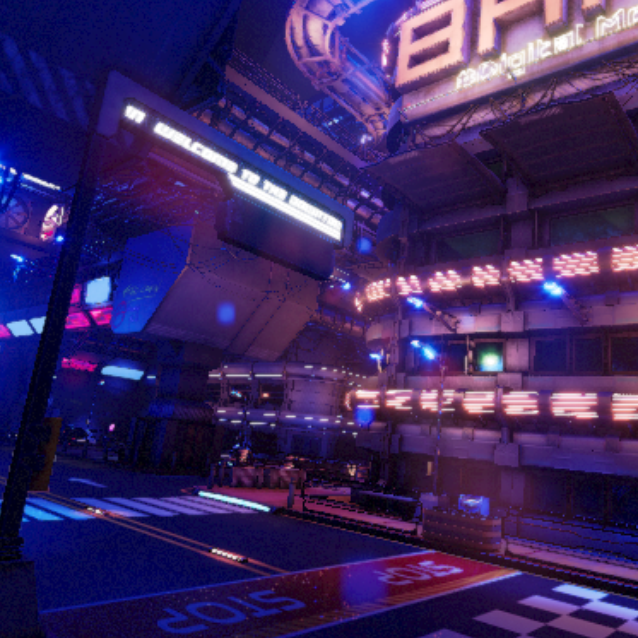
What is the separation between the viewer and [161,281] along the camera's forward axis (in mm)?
31425

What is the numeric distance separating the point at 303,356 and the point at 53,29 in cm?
4518

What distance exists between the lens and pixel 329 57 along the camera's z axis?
3122 cm

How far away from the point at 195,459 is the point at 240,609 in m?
25.4

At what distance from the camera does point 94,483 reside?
23629 millimetres

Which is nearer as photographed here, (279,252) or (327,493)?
(279,252)

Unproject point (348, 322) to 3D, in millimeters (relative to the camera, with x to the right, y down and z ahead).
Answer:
(2420, 265, 42356)

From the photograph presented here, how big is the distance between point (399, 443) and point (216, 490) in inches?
315

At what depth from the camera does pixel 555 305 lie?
1841cm

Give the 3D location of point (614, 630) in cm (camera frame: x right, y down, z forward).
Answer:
(515, 540, 909)

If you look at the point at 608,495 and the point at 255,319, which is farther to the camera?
the point at 255,319

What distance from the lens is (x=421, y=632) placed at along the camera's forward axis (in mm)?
8290

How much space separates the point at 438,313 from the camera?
20350 mm

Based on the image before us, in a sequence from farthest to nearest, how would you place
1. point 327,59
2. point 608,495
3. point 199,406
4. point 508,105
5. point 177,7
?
point 199,406 → point 327,59 → point 508,105 → point 608,495 → point 177,7

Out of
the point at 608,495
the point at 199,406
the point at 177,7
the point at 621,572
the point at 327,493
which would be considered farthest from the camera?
the point at 199,406

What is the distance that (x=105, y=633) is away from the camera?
735 centimetres

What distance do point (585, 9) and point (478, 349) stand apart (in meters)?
12.7

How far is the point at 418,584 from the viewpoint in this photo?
11198 mm

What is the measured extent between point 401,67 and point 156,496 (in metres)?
20.6

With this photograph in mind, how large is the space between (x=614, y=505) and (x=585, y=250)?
27.6 feet

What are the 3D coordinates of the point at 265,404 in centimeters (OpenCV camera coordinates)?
(-498, 843, 5462)

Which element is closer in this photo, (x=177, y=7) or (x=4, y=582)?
(x=4, y=582)

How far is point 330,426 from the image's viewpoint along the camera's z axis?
51031mm
